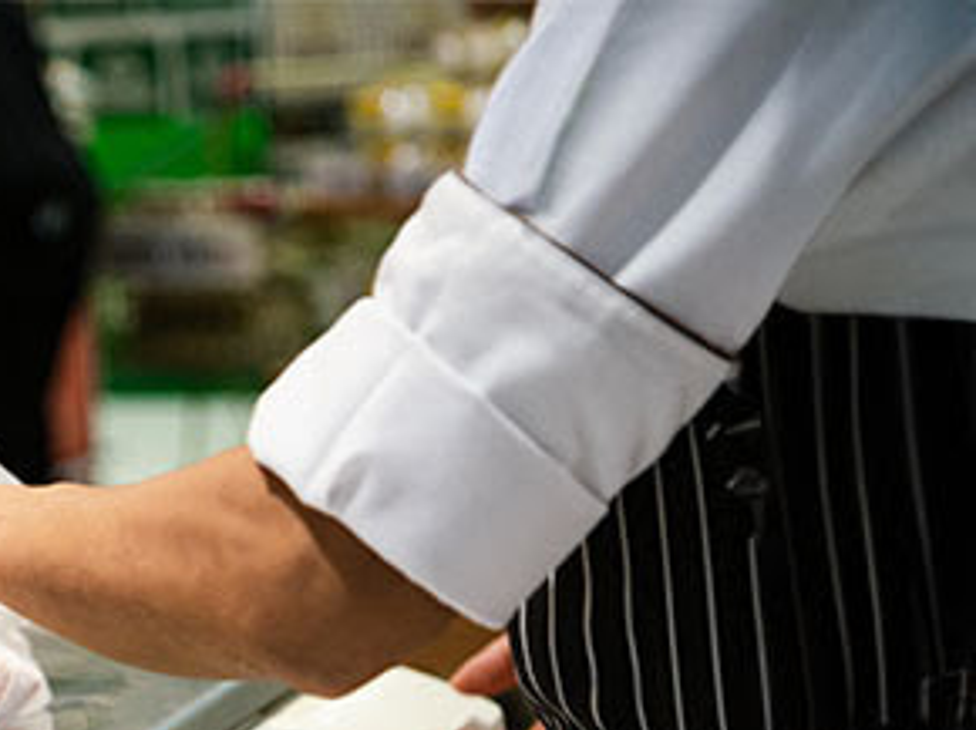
The shirt cuff measures 0.17 meters across.
